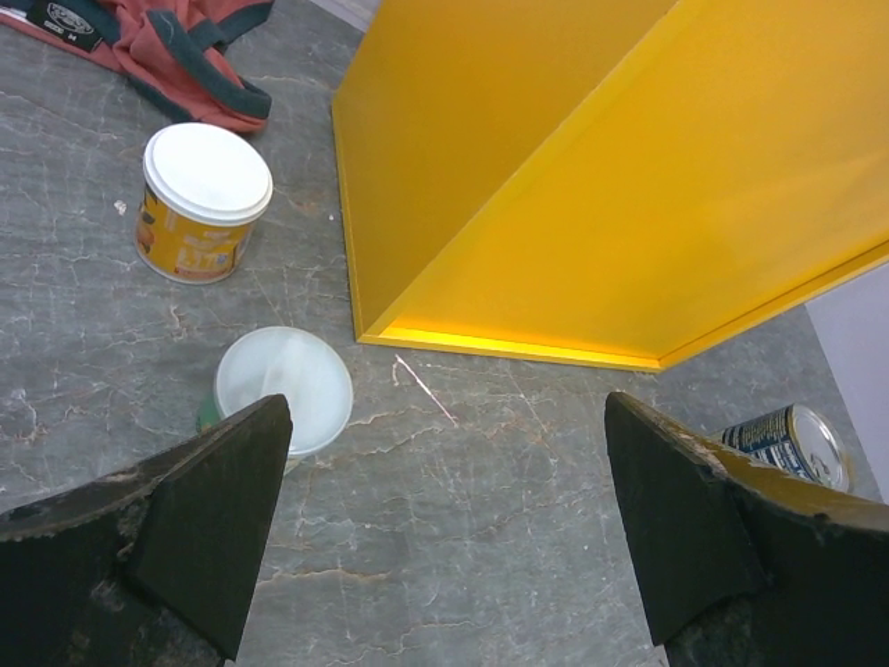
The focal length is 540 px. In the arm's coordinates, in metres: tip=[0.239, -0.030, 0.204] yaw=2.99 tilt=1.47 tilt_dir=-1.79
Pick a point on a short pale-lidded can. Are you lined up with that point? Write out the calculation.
Short pale-lidded can: pixel (792, 438)
Spot straight below the gripper: (254, 539)
Gap right in the image ≈ 0.395 m
Gap up in the image ≈ 0.100 m
Image right, in the arm's axes = (cos(yaw), sin(yaw)) = (cos(2.99), sin(2.99)) = (-0.989, 0.151)
Image up, in the arm's axes = (-sin(yaw), cos(yaw)) = (-0.151, -0.989)
Move = gap right × image right + gap up × image up = 0.395 × (-0.989, 0.151) + 0.100 × (-0.151, -0.989) = (-0.406, -0.039) m
New position = tip + move = (0.239, -0.030) + (-0.406, -0.039) = (-0.167, -0.069) m
Distance to move = √((-0.406)² + (-0.039)²) = 0.408 m
Lined up (within 0.02 m)? 0.408 ≥ 0.02, so no
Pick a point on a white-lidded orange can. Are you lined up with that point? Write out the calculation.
White-lidded orange can: pixel (209, 179)
Spot straight below the gripper: (254, 539)
Gap right in the image ≈ -0.075 m
Gap up in the image ≈ 0.164 m
Image right, in the arm's axes = (cos(yaw), sin(yaw)) = (cos(2.99), sin(2.99)) = (-0.989, 0.151)
Image up, in the arm's axes = (-sin(yaw), cos(yaw)) = (-0.151, -0.989)
Move = gap right × image right + gap up × image up = -0.075 × (-0.989, 0.151) + 0.164 × (-0.151, -0.989) = (0.049, -0.174) m
New position = tip + move = (0.239, -0.030) + (0.049, -0.174) = (0.288, -0.204) m
Distance to move = √(0.049² + (-0.174)²) = 0.181 m
Lined up (within 0.02 m)? 0.181 ≥ 0.02, so no
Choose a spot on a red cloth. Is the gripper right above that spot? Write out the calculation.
Red cloth: pixel (159, 49)
Spot straight below the gripper: (254, 539)
Gap right in the image ≈ -0.126 m
Gap up in the image ≈ 0.277 m
Image right, in the arm's axes = (cos(yaw), sin(yaw)) = (cos(2.99), sin(2.99)) = (-0.989, 0.151)
Image up, in the arm's axes = (-sin(yaw), cos(yaw)) = (-0.151, -0.989)
Move = gap right × image right + gap up × image up = -0.126 × (-0.989, 0.151) + 0.277 × (-0.151, -0.989) = (0.083, -0.293) m
New position = tip + move = (0.239, -0.030) + (0.083, -0.293) = (0.322, -0.323) m
Distance to move = √(0.083² + (-0.293)²) = 0.305 m
Lined up (within 0.02 m)? 0.305 ≥ 0.02, so no
